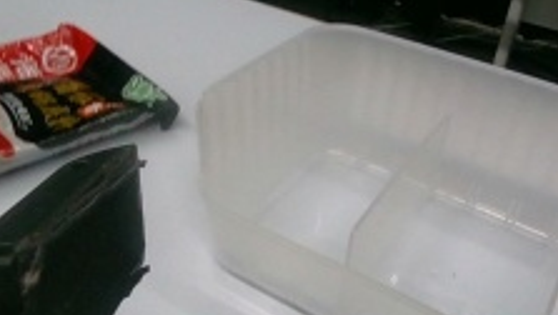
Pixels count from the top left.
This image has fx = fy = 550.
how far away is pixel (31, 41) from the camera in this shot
436 millimeters
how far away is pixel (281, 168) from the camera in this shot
336 millimeters
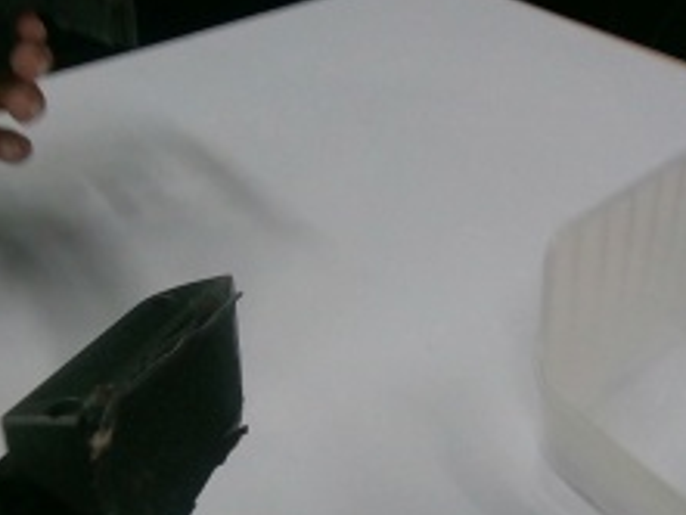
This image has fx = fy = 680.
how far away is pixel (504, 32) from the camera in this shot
560 millimeters
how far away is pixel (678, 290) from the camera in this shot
270 millimeters
